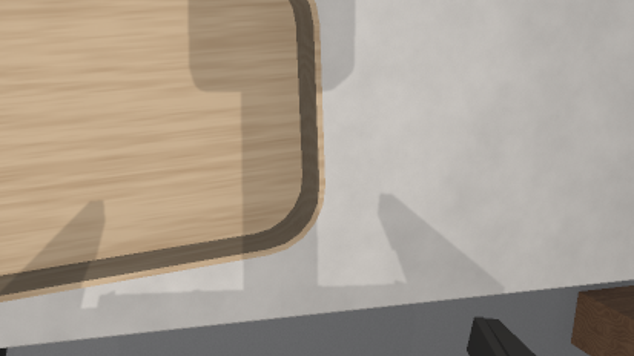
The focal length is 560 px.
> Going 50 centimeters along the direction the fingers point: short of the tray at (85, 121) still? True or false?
False.
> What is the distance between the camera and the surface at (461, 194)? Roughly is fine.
Around 49 centimeters.
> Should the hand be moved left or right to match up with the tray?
Left.
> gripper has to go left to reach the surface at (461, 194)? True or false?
False.
